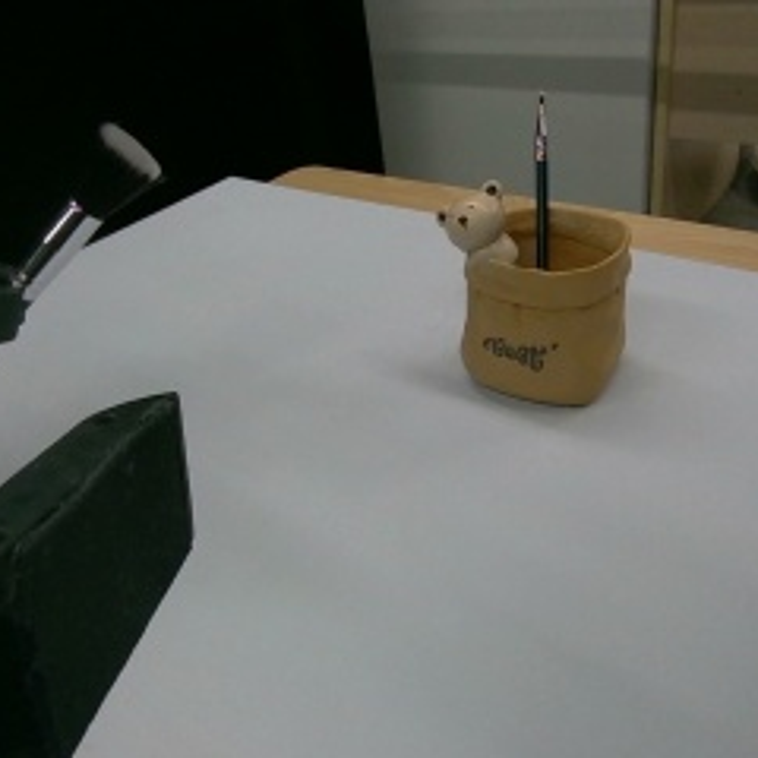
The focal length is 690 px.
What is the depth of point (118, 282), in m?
0.531
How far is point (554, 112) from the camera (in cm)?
154.4
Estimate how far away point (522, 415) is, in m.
0.342
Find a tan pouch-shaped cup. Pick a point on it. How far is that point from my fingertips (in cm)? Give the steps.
Where the fingertips would meet: pixel (479, 418), depth ≈ 11.2 cm
Tan pouch-shaped cup: pixel (544, 323), depth ≈ 31.3 cm
Ahead = object depth - fingertip depth = 31.3 - 11.2 = 20.1 cm
Right of the fingertips ≈ 4.6 cm
Down from the fingertips ≈ -3.1 cm
Total distance = √(ahead² + right² + down²) = √(20.1² + 4.6² + (-3.1)²) = 20.9 cm
